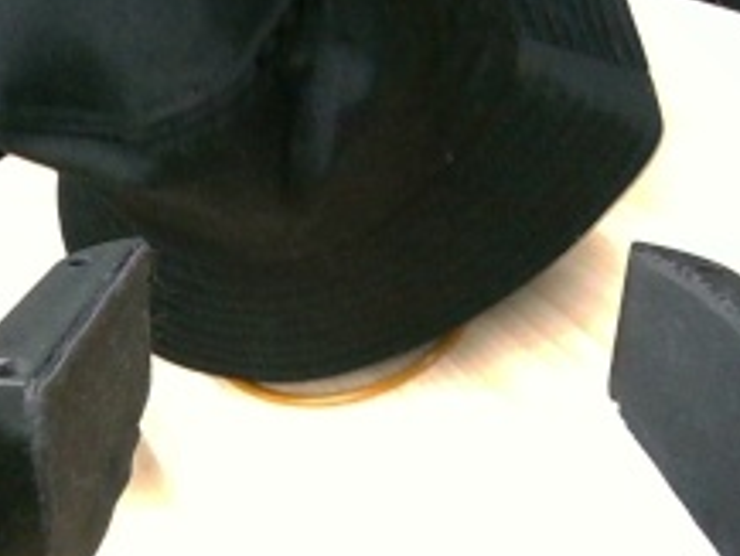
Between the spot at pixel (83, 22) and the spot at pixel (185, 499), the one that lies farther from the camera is the spot at pixel (185, 499).
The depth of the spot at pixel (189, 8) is 19.1 cm.
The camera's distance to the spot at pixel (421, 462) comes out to 31.5 cm.
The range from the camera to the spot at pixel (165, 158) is 20.5 cm.
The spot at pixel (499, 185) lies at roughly 25.9 cm from the camera.
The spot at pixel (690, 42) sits 43.0 cm from the camera.
